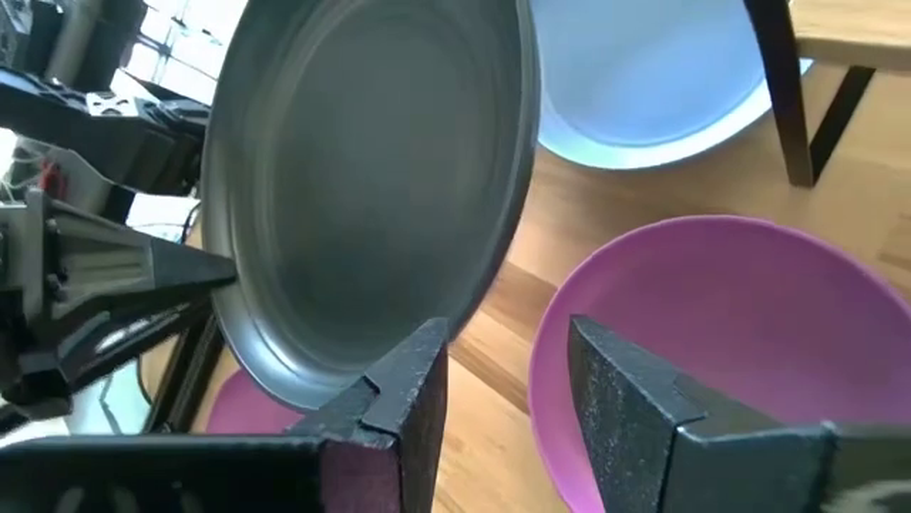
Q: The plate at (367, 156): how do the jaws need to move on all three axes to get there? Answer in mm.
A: 50 millimeters to the left / 28 millimeters up / 94 millimeters forward
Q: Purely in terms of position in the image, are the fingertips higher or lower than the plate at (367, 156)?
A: lower
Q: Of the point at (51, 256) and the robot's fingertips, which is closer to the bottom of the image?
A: the robot's fingertips
